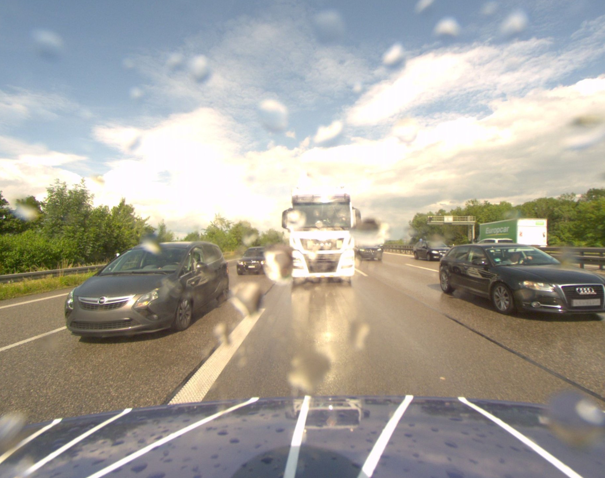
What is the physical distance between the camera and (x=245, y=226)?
222 ft

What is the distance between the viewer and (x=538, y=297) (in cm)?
534

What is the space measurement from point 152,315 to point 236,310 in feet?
9.78

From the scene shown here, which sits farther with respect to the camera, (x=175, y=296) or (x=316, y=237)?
(x=316, y=237)

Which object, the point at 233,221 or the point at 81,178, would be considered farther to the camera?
the point at 233,221

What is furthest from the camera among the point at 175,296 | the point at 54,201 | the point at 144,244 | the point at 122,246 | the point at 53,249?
the point at 144,244

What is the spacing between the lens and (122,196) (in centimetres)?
2955

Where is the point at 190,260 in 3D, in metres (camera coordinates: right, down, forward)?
(-2.34, 0.45, 6.36)

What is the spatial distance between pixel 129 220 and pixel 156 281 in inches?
1025

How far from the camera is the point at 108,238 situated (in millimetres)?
19848

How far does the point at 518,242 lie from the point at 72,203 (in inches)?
1193

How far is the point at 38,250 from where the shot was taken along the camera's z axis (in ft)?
48.5

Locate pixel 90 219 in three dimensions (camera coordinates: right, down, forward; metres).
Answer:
(-13.11, -1.17, 18.96)

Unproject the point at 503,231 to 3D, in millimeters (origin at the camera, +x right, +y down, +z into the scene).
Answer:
(19518, -714, 28695)

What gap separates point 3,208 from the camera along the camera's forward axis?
69.8 ft

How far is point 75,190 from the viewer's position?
1872 centimetres

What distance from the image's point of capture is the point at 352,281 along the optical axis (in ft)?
39.6

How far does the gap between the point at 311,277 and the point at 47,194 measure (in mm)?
17615

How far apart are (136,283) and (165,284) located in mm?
512

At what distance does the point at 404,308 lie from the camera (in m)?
7.17

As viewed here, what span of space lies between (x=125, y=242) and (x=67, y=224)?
4169mm

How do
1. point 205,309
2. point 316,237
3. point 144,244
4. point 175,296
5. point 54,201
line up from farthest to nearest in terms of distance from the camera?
point 144,244, point 54,201, point 316,237, point 205,309, point 175,296
